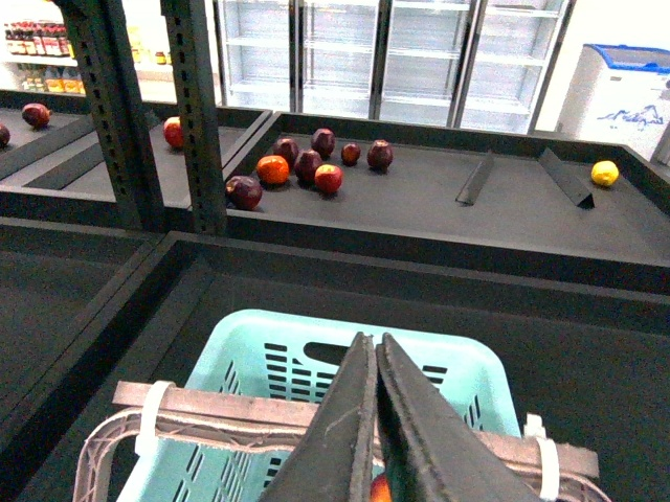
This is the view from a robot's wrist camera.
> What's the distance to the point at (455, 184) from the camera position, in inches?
roughly 46.4 inches
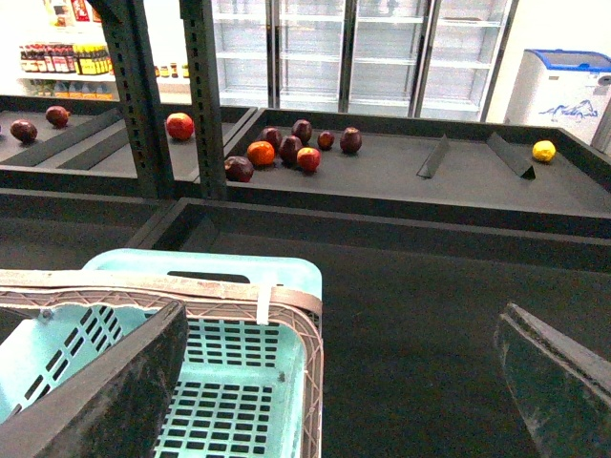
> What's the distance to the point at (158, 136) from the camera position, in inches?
roughly 33.4 inches
